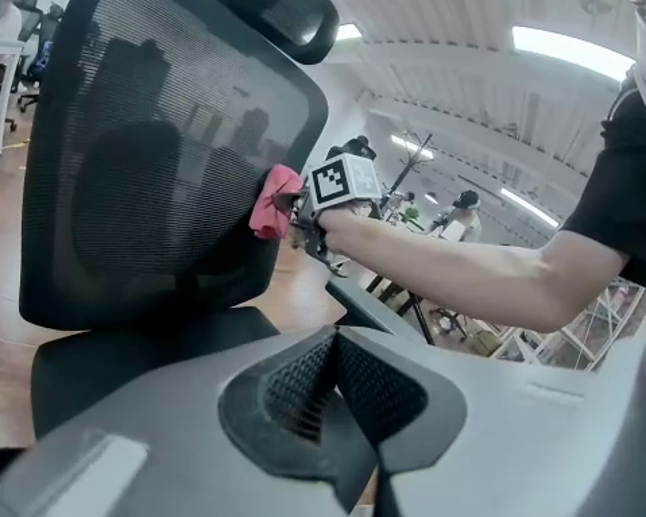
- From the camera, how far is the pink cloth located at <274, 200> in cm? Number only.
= 36.3
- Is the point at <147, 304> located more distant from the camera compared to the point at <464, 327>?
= no
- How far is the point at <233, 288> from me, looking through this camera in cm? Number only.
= 41.9
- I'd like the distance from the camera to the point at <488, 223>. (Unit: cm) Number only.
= 408.5
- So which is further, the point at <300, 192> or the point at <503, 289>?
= point at <300, 192>
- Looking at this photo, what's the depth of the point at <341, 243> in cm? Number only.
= 28.5
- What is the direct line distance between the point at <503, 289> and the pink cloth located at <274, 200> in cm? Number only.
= 37.4
